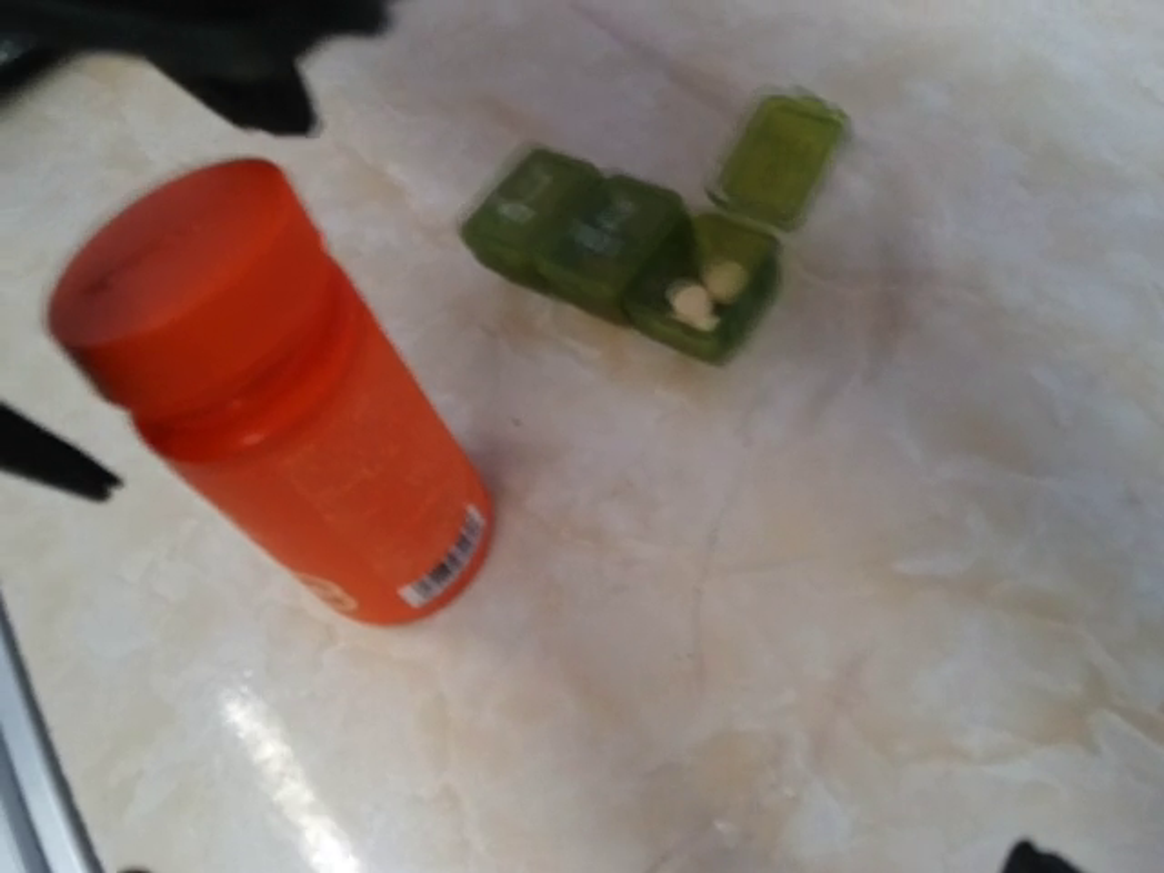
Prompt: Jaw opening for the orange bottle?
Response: 1.8 in.

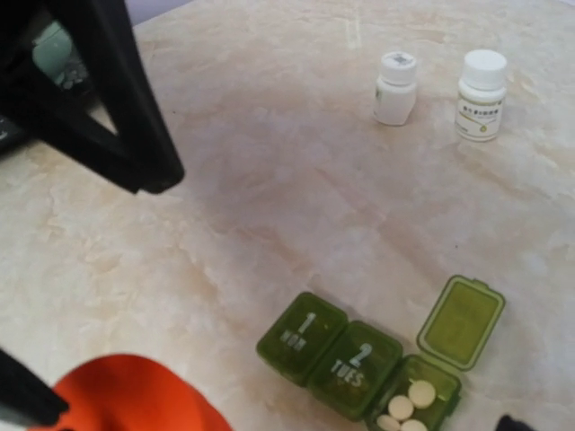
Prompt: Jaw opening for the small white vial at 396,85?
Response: 1.1 in.

